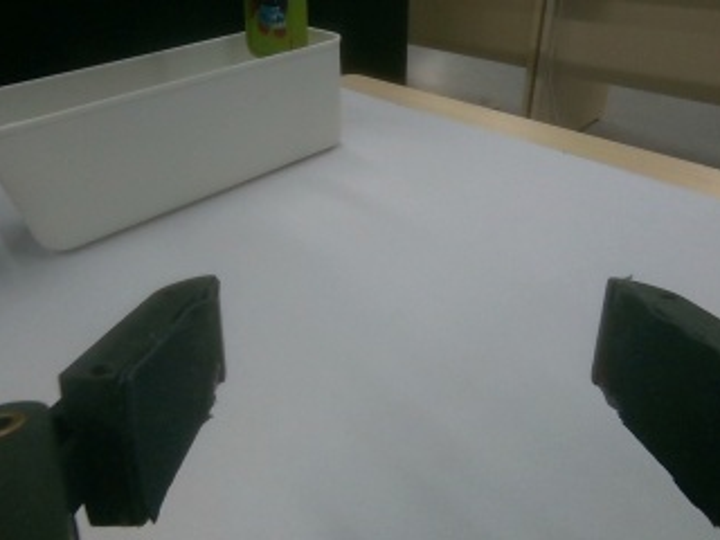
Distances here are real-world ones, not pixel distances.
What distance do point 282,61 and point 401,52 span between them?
116.9 centimetres

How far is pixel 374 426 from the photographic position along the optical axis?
220 mm

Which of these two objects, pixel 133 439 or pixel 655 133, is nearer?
pixel 133 439

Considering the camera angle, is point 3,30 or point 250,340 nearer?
point 250,340

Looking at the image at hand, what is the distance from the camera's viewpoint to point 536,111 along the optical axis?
1.786 m

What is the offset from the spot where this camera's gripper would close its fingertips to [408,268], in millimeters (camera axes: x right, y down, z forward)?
(21, -7, 196)

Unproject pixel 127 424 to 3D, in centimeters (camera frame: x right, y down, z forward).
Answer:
(-3.0, 2.0, 6.2)

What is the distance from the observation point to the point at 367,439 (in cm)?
21.5

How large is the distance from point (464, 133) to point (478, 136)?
1.3cm

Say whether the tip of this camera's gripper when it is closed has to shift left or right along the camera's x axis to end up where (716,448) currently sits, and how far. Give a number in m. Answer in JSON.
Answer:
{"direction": "right", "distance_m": 0.043}

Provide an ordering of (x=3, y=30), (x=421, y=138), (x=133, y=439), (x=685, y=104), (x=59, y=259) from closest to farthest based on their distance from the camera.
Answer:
(x=133, y=439)
(x=59, y=259)
(x=421, y=138)
(x=3, y=30)
(x=685, y=104)

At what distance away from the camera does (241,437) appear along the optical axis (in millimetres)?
219

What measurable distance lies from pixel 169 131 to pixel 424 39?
185.0 cm

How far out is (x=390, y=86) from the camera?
638 millimetres

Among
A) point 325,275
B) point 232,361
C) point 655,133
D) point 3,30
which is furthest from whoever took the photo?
point 655,133

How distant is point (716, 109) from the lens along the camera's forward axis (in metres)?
2.151

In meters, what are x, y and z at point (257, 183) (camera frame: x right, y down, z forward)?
(-0.086, -0.073, 0.411)

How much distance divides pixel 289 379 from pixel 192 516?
7.4cm

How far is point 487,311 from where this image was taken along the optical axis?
0.273 metres

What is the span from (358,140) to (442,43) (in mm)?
1652

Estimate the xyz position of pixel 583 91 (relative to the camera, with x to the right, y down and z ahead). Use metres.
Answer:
(0.894, -0.714, 1.936)

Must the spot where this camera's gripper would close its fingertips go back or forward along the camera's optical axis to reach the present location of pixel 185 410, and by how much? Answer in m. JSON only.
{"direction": "back", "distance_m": 0.035}

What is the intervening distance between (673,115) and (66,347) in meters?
2.535

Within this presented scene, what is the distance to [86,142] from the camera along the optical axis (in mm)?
317

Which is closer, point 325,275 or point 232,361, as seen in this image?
point 232,361

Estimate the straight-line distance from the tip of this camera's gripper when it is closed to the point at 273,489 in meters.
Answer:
0.129

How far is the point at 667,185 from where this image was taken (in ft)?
1.205
